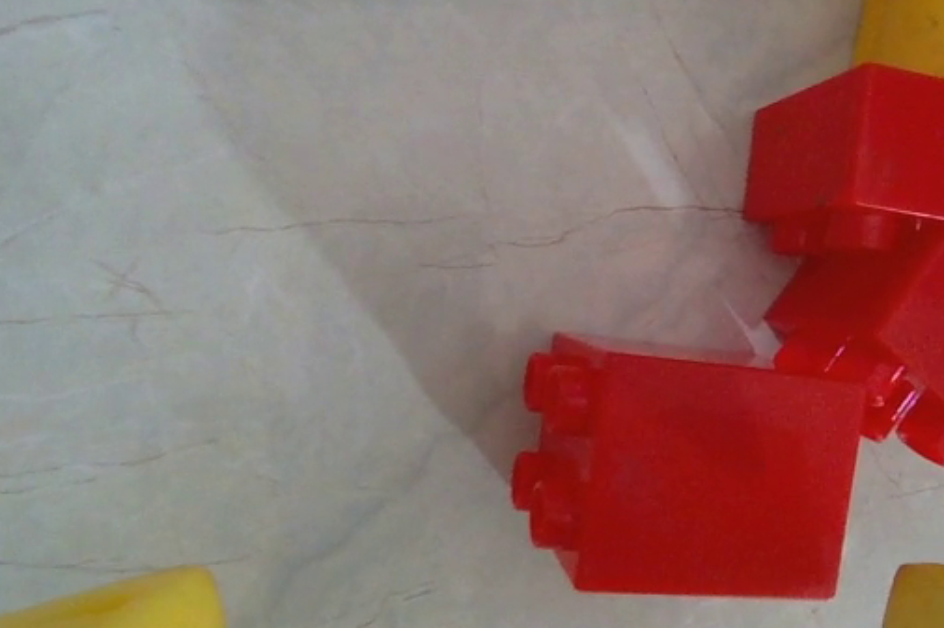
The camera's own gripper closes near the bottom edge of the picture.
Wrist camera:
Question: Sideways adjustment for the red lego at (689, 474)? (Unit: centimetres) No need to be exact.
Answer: 2 centimetres to the right

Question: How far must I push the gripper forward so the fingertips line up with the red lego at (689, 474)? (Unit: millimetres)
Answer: 9 millimetres

